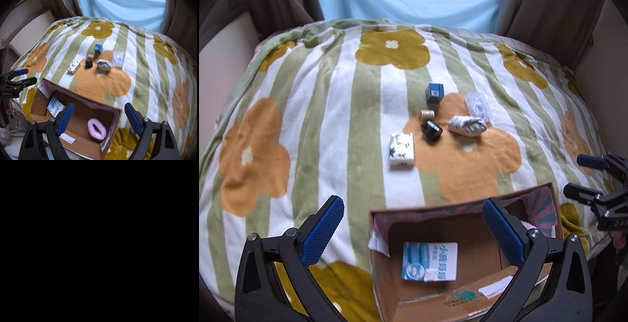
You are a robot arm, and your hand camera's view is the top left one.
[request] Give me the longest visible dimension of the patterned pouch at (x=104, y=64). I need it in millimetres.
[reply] 68
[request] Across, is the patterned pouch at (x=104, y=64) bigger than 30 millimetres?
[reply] yep
